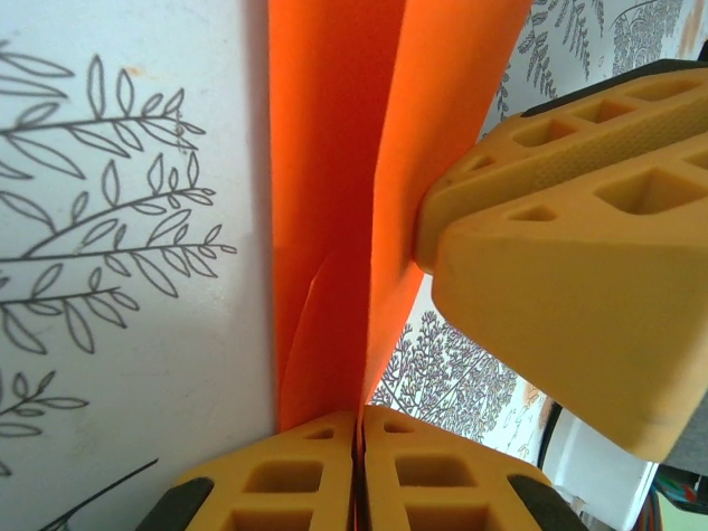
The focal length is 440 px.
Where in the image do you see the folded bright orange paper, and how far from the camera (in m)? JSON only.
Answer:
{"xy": [332, 164], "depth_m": 0.072}

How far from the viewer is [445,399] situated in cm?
13.4

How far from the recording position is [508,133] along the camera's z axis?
0.090 metres

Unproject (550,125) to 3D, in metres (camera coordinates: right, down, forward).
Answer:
(0.039, -0.028, 0.088)

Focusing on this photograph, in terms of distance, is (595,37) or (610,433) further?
(595,37)

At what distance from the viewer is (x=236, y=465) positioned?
6.7 centimetres

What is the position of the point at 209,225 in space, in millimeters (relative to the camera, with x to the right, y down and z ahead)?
(-21, -6, 63)

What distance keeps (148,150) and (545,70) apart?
0.132 metres

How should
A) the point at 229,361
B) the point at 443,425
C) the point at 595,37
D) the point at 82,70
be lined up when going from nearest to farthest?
the point at 82,70 < the point at 229,361 < the point at 443,425 < the point at 595,37

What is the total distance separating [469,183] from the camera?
7.6 centimetres

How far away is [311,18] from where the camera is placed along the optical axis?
0.064 m

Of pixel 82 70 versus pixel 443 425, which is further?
pixel 443 425

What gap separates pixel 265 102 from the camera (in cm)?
6.5

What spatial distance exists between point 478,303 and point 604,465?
0.207 m

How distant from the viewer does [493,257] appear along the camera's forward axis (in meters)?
0.062

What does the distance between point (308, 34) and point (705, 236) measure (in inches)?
2.24

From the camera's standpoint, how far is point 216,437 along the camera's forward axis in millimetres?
71

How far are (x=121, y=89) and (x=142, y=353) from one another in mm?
34
